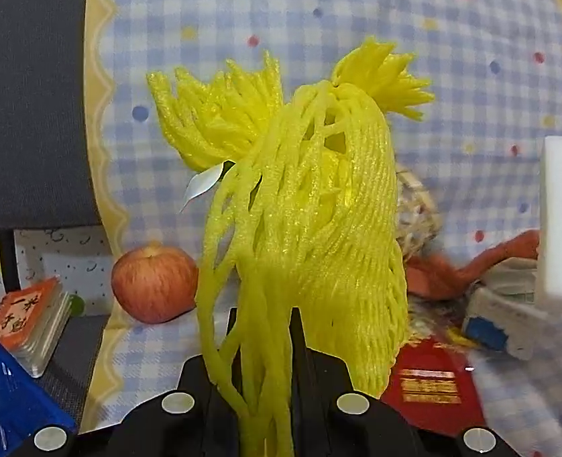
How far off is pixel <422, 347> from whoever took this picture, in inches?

It's about 12.1 in away.

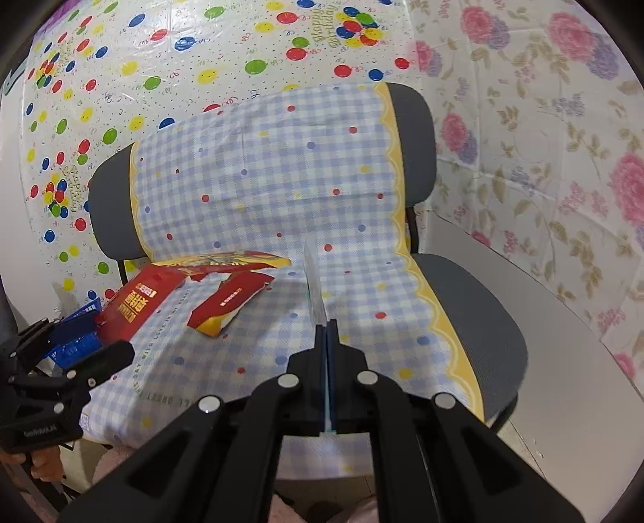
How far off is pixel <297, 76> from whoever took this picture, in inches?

It's about 18.0 in away.

